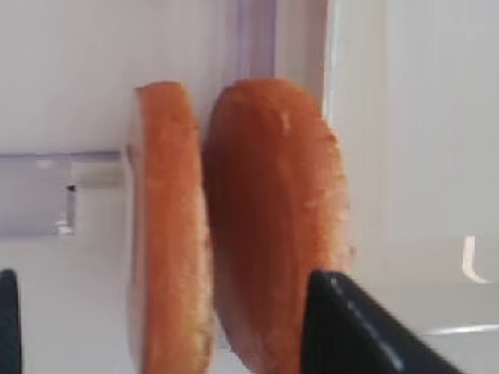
how far do the fingers have to go forward to get to the bun halves @ x=235, y=231
Measure in centimetres. Number only.
Answer:
10.0
Should you shift left or right to be lined up with the bun halves @ x=235, y=231?
Answer:
right
